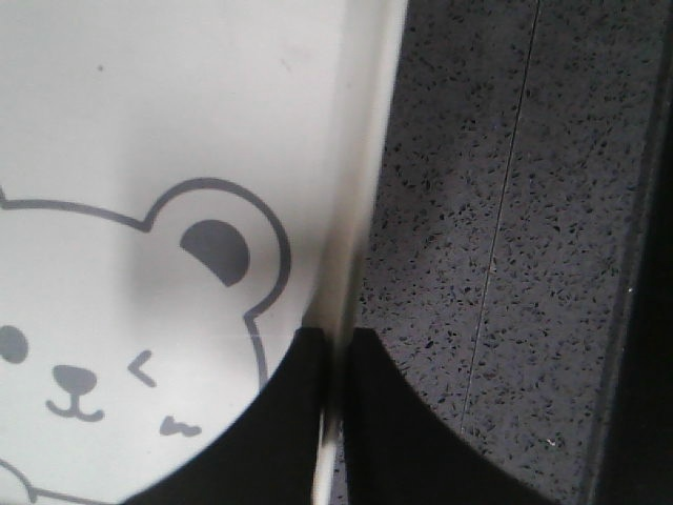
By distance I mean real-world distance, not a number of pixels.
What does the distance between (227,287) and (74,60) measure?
62 millimetres

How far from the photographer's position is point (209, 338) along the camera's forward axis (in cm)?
12.8

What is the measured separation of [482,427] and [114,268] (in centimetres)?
17.2

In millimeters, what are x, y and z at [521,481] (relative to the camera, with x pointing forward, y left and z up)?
(227, -80, -106)

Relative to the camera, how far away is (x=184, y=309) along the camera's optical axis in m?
0.127

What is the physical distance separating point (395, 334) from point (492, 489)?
0.170 metres

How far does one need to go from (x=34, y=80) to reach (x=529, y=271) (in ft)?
0.630

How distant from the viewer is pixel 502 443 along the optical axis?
0.745ft

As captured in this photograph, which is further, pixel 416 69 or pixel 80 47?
pixel 416 69

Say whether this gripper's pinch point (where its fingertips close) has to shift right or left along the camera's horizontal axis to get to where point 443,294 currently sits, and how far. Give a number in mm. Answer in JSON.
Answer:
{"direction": "right", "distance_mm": 47}

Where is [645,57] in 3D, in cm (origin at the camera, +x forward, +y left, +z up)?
(22.1, -13.0, 7.5)

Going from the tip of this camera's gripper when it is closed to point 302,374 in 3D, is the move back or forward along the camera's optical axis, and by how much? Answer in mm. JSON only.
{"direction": "back", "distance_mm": 27}

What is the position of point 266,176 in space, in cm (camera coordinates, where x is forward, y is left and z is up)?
(11.9, 1.6, 1.3)

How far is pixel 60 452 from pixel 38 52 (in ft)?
0.337

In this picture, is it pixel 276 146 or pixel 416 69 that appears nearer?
pixel 276 146

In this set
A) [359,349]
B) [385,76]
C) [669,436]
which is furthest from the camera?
[669,436]

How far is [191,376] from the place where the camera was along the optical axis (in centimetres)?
13.1

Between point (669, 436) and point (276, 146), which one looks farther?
point (669, 436)

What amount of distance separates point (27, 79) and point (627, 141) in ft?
0.715

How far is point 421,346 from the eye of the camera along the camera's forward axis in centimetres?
23.0

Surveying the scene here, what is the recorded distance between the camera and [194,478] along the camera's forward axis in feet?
0.205

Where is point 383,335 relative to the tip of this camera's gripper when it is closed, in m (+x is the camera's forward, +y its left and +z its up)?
(0.111, -0.021, -0.015)

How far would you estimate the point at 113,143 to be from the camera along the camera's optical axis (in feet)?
0.393

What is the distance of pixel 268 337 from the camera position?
0.126m

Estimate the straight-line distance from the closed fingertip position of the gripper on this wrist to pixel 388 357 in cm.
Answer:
2.3

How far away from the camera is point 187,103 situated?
11.8 cm

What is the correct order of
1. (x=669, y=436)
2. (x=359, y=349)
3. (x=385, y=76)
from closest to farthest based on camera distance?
(x=359, y=349)
(x=385, y=76)
(x=669, y=436)
